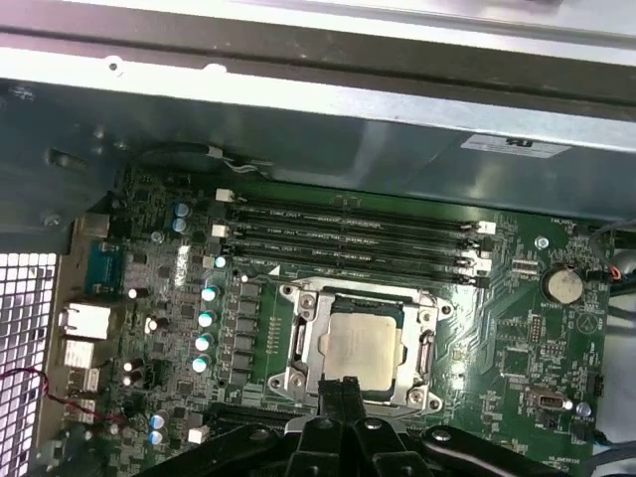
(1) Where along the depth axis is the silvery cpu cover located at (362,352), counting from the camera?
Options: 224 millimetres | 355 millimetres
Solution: 224 millimetres
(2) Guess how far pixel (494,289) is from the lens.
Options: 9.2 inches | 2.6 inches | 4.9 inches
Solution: 9.2 inches
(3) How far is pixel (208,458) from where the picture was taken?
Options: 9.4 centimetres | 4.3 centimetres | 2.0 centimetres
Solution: 9.4 centimetres
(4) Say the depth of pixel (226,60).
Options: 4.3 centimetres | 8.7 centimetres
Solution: 8.7 centimetres
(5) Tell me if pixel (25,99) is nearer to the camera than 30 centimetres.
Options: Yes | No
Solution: Yes
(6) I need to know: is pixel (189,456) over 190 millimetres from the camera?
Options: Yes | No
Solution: No
